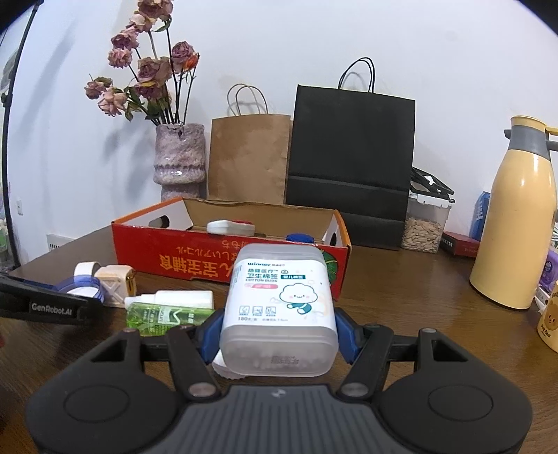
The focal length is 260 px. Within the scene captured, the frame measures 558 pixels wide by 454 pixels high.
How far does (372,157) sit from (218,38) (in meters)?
0.54

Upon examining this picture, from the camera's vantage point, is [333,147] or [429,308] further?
[333,147]

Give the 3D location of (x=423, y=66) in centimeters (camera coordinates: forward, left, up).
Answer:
(46.0, -36.6, 47.7)

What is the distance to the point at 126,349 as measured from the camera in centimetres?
6.9

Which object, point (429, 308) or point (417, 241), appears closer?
point (429, 308)

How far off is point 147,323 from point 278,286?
0.14 metres

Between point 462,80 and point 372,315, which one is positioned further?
point 462,80

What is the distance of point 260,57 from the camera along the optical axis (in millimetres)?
535

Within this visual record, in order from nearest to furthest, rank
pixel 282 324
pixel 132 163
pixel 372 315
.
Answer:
pixel 282 324, pixel 372 315, pixel 132 163

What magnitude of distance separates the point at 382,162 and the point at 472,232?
354mm

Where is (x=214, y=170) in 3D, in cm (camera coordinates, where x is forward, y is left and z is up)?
(61.2, 16.5, 20.4)

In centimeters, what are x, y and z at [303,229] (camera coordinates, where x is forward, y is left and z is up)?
(51.8, -4.6, 4.5)

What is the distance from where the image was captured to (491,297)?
314 mm

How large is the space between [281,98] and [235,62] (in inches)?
6.88

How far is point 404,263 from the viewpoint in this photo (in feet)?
1.47

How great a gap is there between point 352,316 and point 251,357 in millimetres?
195

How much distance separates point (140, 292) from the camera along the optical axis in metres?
0.29

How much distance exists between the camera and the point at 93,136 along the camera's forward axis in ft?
2.27

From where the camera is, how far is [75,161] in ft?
2.43

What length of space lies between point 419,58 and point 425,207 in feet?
1.34

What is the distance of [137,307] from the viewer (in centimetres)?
21.0

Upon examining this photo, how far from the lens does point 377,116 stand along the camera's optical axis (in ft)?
1.47

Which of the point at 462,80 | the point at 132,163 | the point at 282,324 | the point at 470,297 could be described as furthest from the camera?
the point at 132,163
